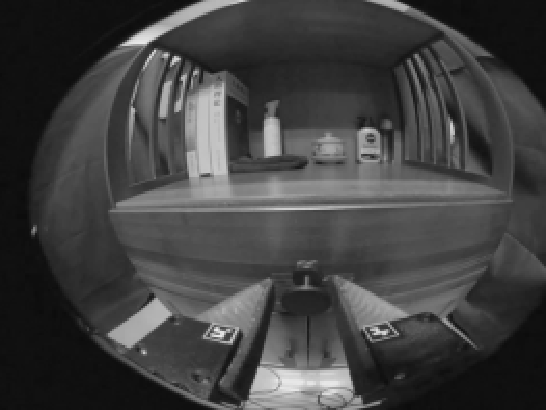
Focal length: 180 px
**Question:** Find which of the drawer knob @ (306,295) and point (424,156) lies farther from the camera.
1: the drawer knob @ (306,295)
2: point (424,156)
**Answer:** 2

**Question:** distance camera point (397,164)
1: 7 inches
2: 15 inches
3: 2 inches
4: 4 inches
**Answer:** 2

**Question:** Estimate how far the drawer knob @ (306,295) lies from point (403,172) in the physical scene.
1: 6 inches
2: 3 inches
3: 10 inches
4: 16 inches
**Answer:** 3

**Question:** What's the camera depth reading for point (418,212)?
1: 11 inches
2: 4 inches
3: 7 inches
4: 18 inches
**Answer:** 2

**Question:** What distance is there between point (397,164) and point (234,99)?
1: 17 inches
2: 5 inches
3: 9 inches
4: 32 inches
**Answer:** 1

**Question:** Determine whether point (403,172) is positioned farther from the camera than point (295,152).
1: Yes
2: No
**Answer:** 2

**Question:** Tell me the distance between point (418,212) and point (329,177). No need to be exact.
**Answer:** 4 inches

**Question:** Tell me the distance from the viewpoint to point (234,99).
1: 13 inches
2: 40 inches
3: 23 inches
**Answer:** 1

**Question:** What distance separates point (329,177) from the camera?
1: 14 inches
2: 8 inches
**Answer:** 2

